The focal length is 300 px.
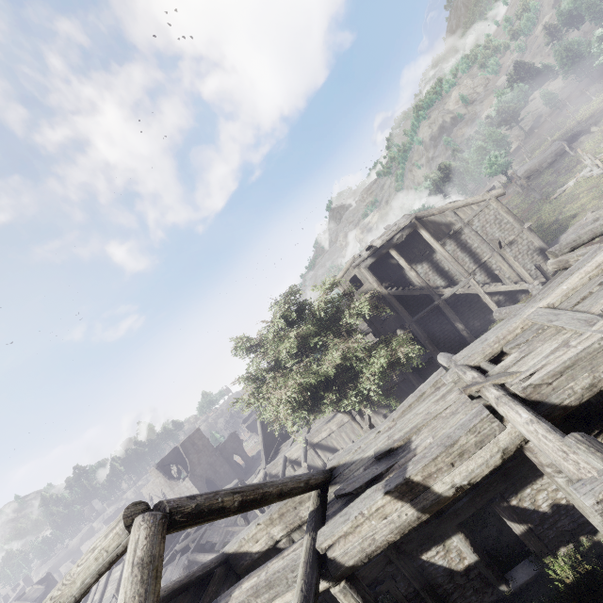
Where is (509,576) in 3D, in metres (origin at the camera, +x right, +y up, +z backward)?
(5.79, -7.65, -8.40)

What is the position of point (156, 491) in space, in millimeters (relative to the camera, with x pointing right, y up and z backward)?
(-23505, -30855, -49000)

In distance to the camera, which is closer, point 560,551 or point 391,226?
point 560,551

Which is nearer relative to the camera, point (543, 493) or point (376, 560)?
point (543, 493)

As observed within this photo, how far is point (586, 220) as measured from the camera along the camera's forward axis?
68.3ft

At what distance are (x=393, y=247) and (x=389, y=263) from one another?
7.81 feet

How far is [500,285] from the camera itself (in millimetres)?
19141

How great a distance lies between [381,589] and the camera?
28.3ft

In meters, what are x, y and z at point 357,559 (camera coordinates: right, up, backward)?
(1.09, -4.99, -5.84)

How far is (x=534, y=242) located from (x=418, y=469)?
2141 centimetres

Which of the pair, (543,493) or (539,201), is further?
(539,201)

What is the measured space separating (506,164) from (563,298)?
68999mm

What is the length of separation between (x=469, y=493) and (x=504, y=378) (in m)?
4.25

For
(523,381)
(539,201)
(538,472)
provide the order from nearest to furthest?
(523,381) < (538,472) < (539,201)

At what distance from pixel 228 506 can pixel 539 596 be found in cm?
826

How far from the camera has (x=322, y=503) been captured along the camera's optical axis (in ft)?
24.5

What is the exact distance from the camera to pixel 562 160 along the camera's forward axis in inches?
1702

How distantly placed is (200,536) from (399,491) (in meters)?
28.5

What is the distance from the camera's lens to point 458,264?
19.7m

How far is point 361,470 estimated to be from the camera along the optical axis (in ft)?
24.0

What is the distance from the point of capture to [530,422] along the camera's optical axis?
4.46 m

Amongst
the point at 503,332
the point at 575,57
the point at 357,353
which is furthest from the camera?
the point at 575,57

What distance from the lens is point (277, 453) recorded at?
1029 inches
